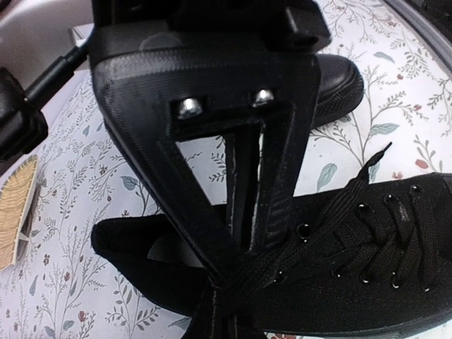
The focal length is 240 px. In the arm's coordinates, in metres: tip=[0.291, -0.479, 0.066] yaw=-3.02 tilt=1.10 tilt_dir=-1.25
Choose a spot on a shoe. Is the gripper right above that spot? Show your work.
Shoe: at (368, 273)
Where the gripper would land: (258, 296)
Offset right in the image ≈ 0.064 m
Offset up in the image ≈ 0.000 m
Image right, in the arm's axes = (cos(yaw), sin(yaw)) = (cos(-3.02), sin(-3.02)) = (-0.993, -0.121)
Image up, in the arm's axes = (-sin(yaw), cos(yaw)) = (0.121, -0.993)
Move = offset right * image right + offset up * image up = 0.064 * (-0.993, -0.121) + 0.000 * (0.121, -0.993) = (-0.064, -0.008) m
New position = tip + move = (0.291, -0.479) + (-0.064, -0.008) = (0.227, -0.487) m
Length of the move = sqrt((-0.064)^2 + (-0.008)^2) = 0.064 m
Lined up (within 0.02 m)? 0.064 >= 0.02, so no
